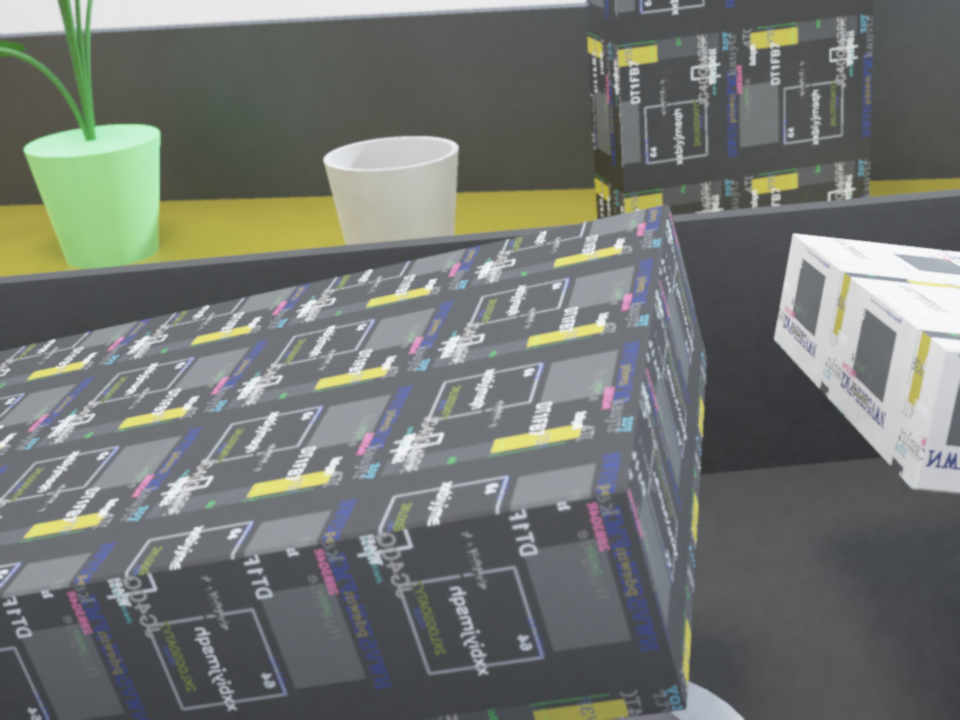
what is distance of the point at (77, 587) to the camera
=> 334 millimetres
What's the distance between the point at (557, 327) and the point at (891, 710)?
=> 187 millimetres
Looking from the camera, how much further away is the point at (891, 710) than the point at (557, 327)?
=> 82 millimetres
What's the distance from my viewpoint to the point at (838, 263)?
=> 491 millimetres
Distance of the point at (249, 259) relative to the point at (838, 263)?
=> 242 millimetres
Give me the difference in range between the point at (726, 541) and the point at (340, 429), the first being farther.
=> 217 millimetres
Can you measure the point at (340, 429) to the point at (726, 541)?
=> 262 millimetres
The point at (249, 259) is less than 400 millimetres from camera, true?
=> No
